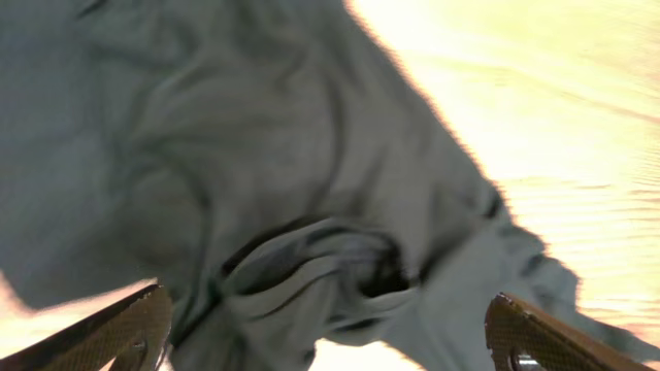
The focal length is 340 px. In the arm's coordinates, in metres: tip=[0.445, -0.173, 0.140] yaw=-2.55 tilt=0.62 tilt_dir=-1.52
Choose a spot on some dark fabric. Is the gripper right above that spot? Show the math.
Dark fabric: pixel (232, 163)
Going straight down, the gripper lands at: (260, 249)
Offset right in the picture ≈ -0.018 m
Offset up in the picture ≈ 0.058 m
Picture right, in the arm's axes = (cos(yaw), sin(yaw)) = (cos(-2.55), sin(-2.55)) = (-0.830, -0.558)
Picture up, in the arm's axes = (-sin(yaw), cos(yaw)) = (0.558, -0.830)
Move = offset right × picture right + offset up × picture up = -0.018 × (-0.830, -0.558) + 0.058 × (0.558, -0.830) = (0.047, -0.038) m
Goal = tip + move = (0.445, -0.173) + (0.047, -0.038) = (0.492, -0.211) m
Length of the move = √(0.047² + (-0.038)²) = 0.060 m
Lined up (within 0.02 m)? 0.060 ≥ 0.02, so no
